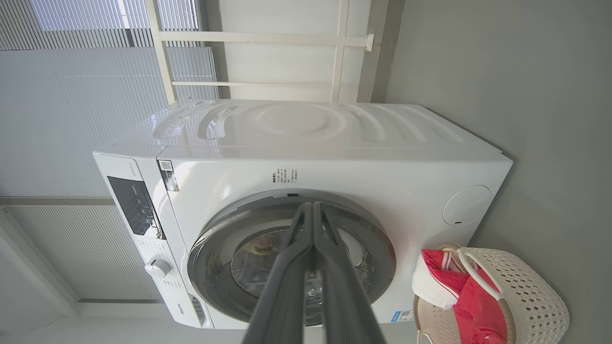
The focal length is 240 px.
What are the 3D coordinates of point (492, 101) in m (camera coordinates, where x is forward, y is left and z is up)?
(0.505, -0.416, 0.158)

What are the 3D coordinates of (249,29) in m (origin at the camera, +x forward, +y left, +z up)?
(1.015, 0.245, 0.629)

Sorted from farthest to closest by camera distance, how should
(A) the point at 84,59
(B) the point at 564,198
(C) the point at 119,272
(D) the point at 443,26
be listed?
(C) the point at 119,272, (A) the point at 84,59, (D) the point at 443,26, (B) the point at 564,198

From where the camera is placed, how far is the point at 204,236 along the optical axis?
1.447 feet

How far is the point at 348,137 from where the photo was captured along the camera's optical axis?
49.5 cm

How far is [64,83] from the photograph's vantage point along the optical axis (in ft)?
3.291

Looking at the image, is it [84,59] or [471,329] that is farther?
[84,59]

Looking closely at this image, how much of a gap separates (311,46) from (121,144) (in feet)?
2.888

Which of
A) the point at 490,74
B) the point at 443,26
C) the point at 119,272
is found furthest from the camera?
the point at 119,272

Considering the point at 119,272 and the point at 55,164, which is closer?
the point at 55,164

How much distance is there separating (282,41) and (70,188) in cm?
140.6

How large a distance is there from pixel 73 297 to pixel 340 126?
2346mm

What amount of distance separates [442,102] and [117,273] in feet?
6.833

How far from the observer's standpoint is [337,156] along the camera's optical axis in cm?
42.4

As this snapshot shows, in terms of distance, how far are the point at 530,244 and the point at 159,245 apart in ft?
2.410

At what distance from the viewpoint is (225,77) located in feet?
3.581

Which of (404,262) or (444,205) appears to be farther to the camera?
(404,262)

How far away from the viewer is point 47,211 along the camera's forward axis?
1.285 metres

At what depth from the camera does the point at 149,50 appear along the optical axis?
97.4cm

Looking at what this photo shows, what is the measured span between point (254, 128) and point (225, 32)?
0.682 m

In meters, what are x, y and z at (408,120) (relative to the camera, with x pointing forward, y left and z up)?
(0.607, -0.270, 0.136)

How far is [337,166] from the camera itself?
0.418m

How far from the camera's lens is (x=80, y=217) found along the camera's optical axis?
1320mm
